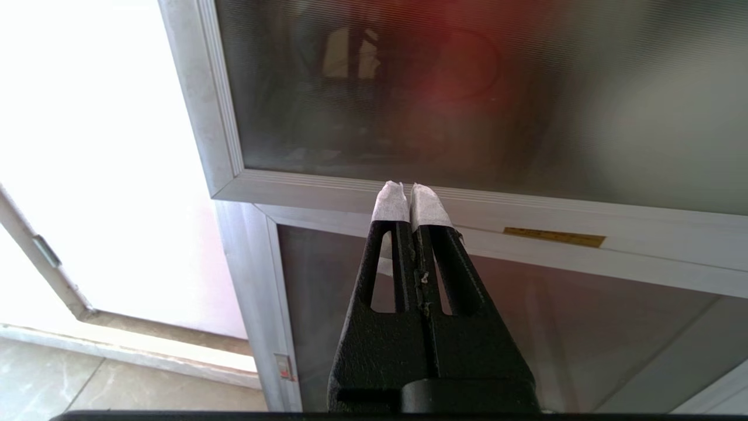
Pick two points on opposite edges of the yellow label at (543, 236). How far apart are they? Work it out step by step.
Real size ~ 10.0 cm
Edges: (503, 232), (603, 242)
Apparent size = sqrt((603 - 503)**2 + (242 - 232)**2) = 100 px
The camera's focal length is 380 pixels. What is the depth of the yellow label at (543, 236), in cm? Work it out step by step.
Distance from the camera = focal length * real size / apparent size = 380 * 10.0 / 100 = 38.0 cm
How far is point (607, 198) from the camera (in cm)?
35.9
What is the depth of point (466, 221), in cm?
39.5
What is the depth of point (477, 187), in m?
0.384
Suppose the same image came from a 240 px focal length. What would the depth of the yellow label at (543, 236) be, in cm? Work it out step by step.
Distance from the camera = focal length * real size / apparent size = 240 * 10.0 / 100 = 24.0 cm
